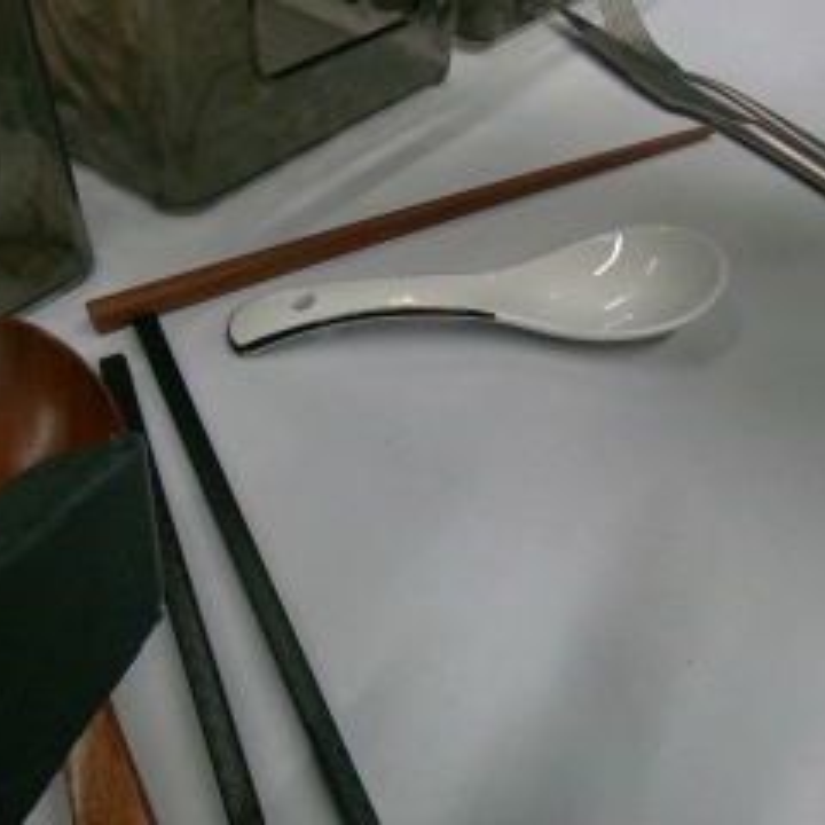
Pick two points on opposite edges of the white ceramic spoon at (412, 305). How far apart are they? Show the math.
Physical span ≈ 13.2 cm
Opposite edges: (233, 323), (722, 274)
Span in pixels = √((722 − 233)² + (323 − 274)²) = 491 px
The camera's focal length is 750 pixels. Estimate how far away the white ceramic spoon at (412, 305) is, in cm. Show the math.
Distance from the camera = focal length × physical span ÷ span in pixels = 750 × 13.2 ÷ 491 = 20.2 cm
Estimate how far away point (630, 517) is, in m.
0.174
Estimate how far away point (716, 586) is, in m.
0.165
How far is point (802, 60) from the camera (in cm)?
37.8
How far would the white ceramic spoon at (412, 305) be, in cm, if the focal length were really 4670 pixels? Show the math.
Distance from the camera = focal length × physical span ÷ span in pixels = 4670 × 13.2 ÷ 491 = 125.5 cm
